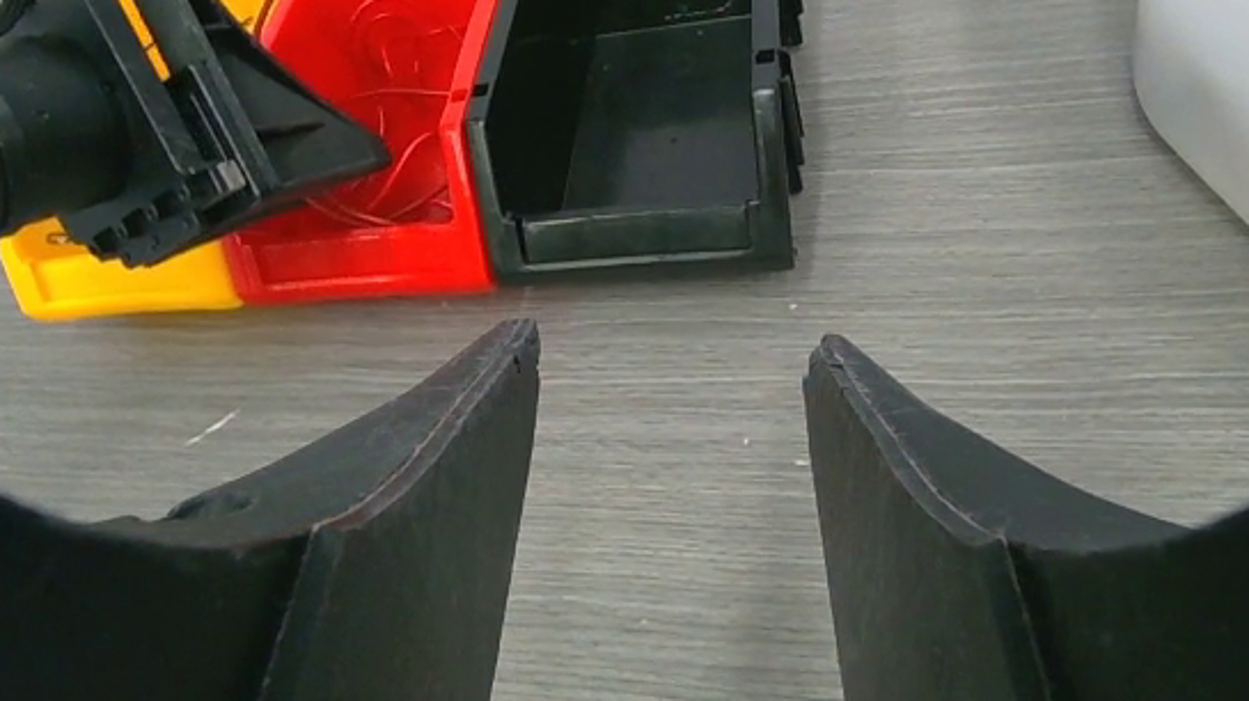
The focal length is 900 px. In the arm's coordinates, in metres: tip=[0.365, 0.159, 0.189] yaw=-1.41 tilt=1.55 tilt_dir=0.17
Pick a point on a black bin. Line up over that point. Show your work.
Black bin: at (631, 113)
Going straight down, the gripper lands at: (818, 635)
Gap right in the picture ≈ -0.066 m
Gap up in the picture ≈ 0.238 m
Picture right, in the arm's axes = (cos(yaw), sin(yaw)) = (cos(-1.41), sin(-1.41)) = (0.160, -0.987)
Picture up, in the arm's axes = (-sin(yaw), cos(yaw)) = (0.987, 0.160)
Move = gap right * picture right + gap up * picture up = -0.066 * (0.160, -0.987) + 0.238 * (0.987, 0.160) = (0.224, 0.103) m
New position = tip + move = (0.365, 0.159) + (0.224, 0.103) = (0.589, 0.262) m
Distance to move = sqrt(0.224^2 + 0.103^2) = 0.247 m
Lined up to begin with (within 0.02 m)? 0.247 >= 0.02, so no
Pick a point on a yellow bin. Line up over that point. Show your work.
Yellow bin: at (63, 285)
Going straight down, the gripper lands at: (818, 635)
Gap right in the picture ≈ -0.323 m
Gap up in the picture ≈ 0.158 m
Picture right, in the arm's axes = (cos(yaw), sin(yaw)) = (cos(-1.41), sin(-1.41)) = (0.160, -0.987)
Picture up, in the arm's axes = (-sin(yaw), cos(yaw)) = (0.987, 0.160)
Move = gap right * picture right + gap up * picture up = -0.323 * (0.160, -0.987) + 0.158 * (0.987, 0.160) = (0.104, 0.344) m
New position = tip + move = (0.365, 0.159) + (0.104, 0.344) = (0.469, 0.503) m
Distance to move = sqrt(0.104^2 + 0.344^2) = 0.359 m
Lined up to begin with (within 0.02 m)? 0.359 >= 0.02, so no
